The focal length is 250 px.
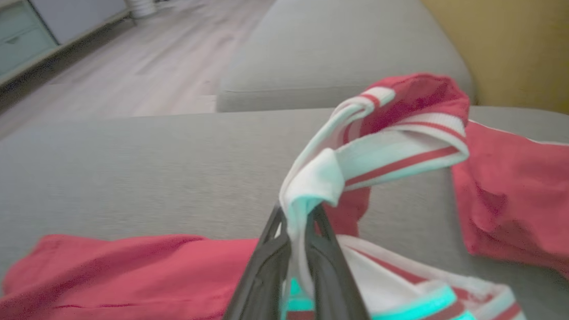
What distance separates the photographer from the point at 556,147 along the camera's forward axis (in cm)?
21.4

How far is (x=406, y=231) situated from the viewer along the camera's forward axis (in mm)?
208

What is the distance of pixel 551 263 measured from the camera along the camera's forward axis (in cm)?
15.2

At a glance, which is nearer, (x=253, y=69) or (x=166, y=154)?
(x=166, y=154)

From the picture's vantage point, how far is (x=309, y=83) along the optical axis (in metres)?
0.53

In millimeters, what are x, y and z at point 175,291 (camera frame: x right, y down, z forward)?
(-82, 99, 184)

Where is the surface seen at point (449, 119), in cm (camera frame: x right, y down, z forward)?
(6.7, -1.7, 10.2)

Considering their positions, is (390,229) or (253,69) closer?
(390,229)

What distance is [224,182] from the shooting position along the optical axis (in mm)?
281

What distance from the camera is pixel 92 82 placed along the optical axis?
170.7 centimetres

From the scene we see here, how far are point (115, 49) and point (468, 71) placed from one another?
252.6 centimetres

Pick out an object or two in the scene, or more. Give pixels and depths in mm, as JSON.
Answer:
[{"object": "low cabinet", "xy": [17, 36], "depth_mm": 1667}, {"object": "white striped fabric", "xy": [366, 148], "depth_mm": 102}]

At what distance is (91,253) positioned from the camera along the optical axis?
0.21 meters

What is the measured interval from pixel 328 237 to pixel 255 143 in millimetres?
259

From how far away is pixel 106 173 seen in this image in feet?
1.09

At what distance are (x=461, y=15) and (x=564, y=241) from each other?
0.67 metres

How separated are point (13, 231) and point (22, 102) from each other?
201.9 centimetres

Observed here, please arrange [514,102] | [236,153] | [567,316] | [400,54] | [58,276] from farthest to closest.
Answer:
[400,54] → [514,102] → [236,153] → [58,276] → [567,316]
